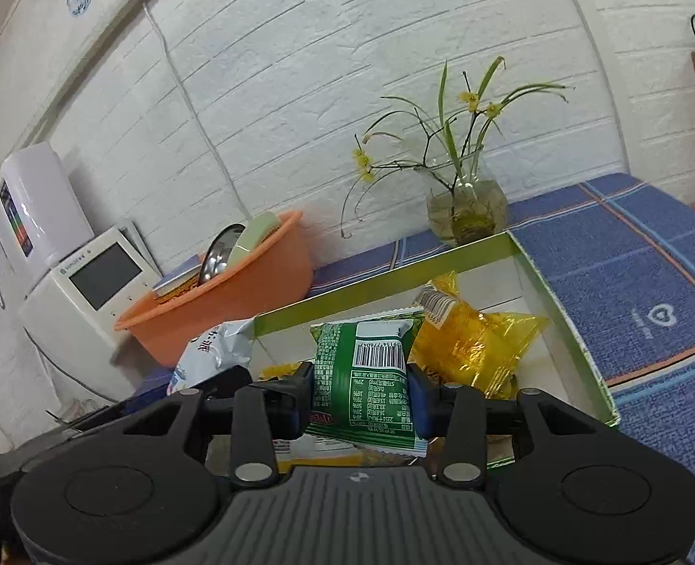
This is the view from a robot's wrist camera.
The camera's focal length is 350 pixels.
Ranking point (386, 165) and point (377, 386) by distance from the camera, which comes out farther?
Point (386, 165)
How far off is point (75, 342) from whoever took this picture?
60.9 cm
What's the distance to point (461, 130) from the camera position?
41.7 cm
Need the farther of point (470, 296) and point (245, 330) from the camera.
Point (470, 296)
